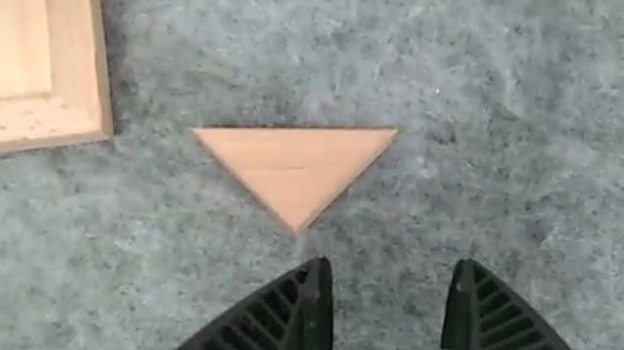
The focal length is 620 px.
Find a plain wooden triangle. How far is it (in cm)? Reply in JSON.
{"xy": [294, 166], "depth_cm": 14.5}
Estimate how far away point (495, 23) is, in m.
0.17
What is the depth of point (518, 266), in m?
0.16
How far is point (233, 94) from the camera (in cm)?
15.5
